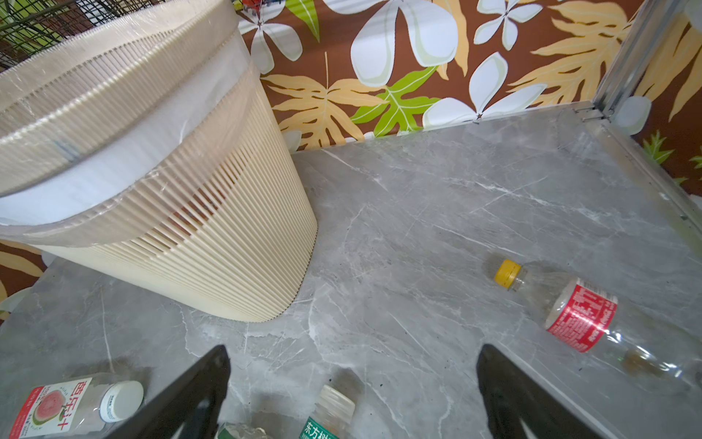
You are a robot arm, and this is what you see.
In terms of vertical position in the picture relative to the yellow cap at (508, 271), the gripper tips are further down.
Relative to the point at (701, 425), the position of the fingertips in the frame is higher.
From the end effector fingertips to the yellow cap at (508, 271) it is 10.1 inches.
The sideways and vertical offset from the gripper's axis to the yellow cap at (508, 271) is 7.0 inches right and 3.4 inches down.
